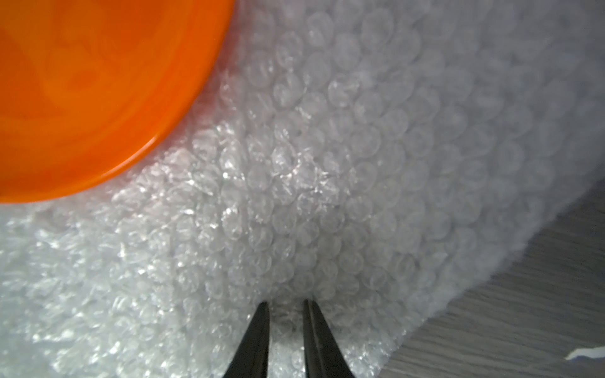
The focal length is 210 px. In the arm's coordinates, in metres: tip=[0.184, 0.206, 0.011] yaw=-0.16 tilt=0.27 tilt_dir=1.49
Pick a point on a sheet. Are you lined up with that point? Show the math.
Sheet: at (327, 164)
Where the gripper would land: (297, 310)
Gap right in the image ≈ 0.011 m
Gap up in the image ≈ 0.062 m
Image right, in the arm's axes = (cos(yaw), sin(yaw)) = (cos(-0.16), sin(-0.16)) = (0.987, -0.159)
Image up, in the arm's axes = (-sin(yaw), cos(yaw)) = (0.159, 0.987)
Move = gap right × image right + gap up × image up = 0.011 × (0.987, -0.159) + 0.062 × (0.159, 0.987) = (0.021, 0.059) m
New position = tip + move = (0.184, 0.206) + (0.021, 0.059) = (0.205, 0.265) m
Distance to move = √(0.021² + 0.059²) = 0.063 m
Lined up (within 0.02 m)? 0.063 ≥ 0.02, so no
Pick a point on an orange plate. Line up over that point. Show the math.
Orange plate: at (82, 91)
Where the gripper would land: (297, 310)
Gap right in the image ≈ -0.072 m
Gap up in the image ≈ 0.085 m
Image right, in the arm's axes = (cos(yaw), sin(yaw)) = (cos(-0.16), sin(-0.16)) = (0.987, -0.159)
Image up, in the arm's axes = (-sin(yaw), cos(yaw)) = (0.159, 0.987)
Move = gap right × image right + gap up × image up = -0.072 × (0.987, -0.159) + 0.085 × (0.159, 0.987) = (-0.058, 0.095) m
New position = tip + move = (0.184, 0.206) + (-0.058, 0.095) = (0.126, 0.301) m
Distance to move = √((-0.058)² + 0.095²) = 0.111 m
Lined up already (within 0.02 m)? 0.111 ≥ 0.02, so no
